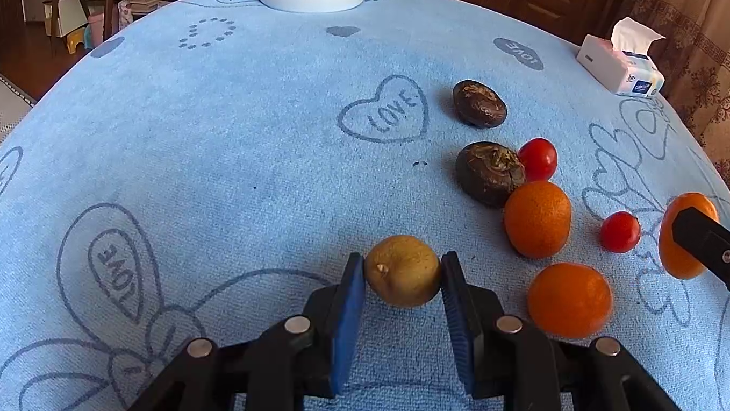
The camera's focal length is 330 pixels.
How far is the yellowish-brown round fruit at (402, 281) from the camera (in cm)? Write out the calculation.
True size ≈ 2.6 cm
Opposite edges: (402, 235), (402, 308)
Size in pixels = 308 - 235 = 73 px
Distance = focal length · true size / size in pixels = 330 · 2.6 / 73 = 11.8 cm
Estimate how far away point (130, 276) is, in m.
0.102
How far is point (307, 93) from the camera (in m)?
0.214
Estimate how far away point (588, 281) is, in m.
0.120
